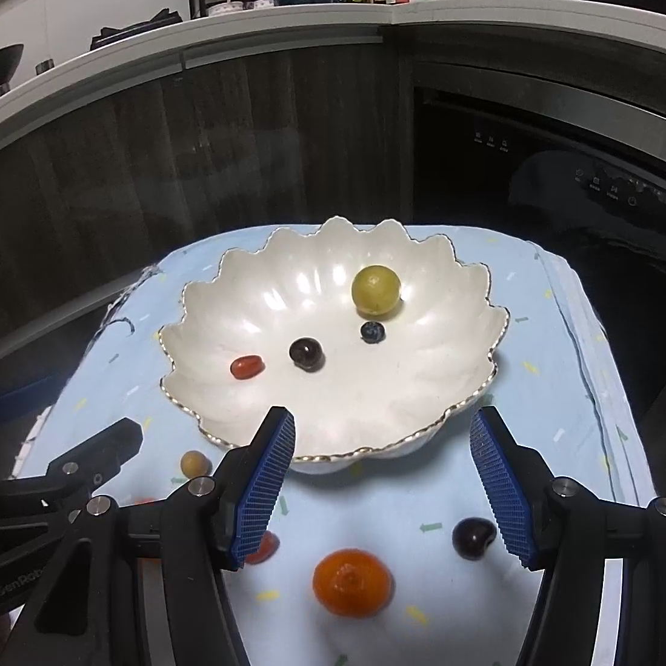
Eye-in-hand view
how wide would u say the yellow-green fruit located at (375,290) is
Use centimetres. It's about 4.5 cm across.
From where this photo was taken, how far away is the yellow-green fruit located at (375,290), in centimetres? Looks like 34.8 cm.
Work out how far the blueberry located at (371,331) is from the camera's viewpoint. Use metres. About 0.340 m.
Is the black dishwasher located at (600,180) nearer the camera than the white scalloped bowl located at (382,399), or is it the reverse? Going with the white scalloped bowl.
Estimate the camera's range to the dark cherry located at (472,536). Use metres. The depth is 0.193 m.
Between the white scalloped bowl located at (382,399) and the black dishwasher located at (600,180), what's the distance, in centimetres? 37.6 cm
